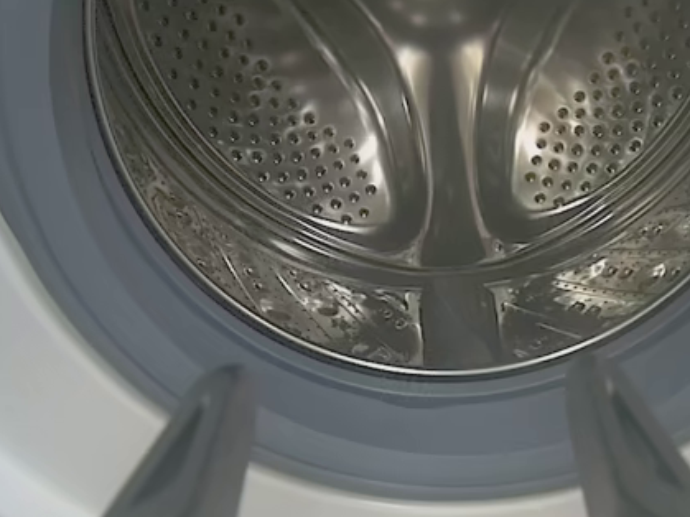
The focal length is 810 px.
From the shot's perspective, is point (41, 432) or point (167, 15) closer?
point (41, 432)

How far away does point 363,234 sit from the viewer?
69.5cm

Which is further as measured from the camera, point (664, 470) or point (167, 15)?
point (167, 15)

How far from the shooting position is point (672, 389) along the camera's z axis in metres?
0.332

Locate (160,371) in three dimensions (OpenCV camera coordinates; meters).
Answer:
(-0.073, 0.046, 0.333)

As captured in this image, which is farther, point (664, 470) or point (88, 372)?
point (88, 372)

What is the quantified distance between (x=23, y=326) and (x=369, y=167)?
385 mm

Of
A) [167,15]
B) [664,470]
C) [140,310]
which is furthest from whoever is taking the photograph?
[167,15]

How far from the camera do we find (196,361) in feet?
1.107

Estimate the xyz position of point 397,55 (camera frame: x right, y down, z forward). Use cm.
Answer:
(4.1, -15.3, 62.2)

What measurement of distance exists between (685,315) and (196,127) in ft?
1.427

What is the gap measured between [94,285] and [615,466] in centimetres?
26.3

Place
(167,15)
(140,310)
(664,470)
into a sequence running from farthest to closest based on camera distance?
(167,15) > (140,310) > (664,470)

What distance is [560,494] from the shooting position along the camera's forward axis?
360 mm

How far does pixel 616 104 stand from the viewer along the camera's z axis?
2.080 ft

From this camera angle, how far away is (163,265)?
37.5 cm

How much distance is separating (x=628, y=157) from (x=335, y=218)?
249 mm

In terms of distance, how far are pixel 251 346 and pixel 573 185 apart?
0.384 meters

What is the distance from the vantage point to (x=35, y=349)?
332mm

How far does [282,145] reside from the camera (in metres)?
0.667

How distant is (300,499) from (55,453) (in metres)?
0.107

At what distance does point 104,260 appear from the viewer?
1.027ft

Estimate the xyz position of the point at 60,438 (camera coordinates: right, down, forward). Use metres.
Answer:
(-0.119, 0.077, 0.352)
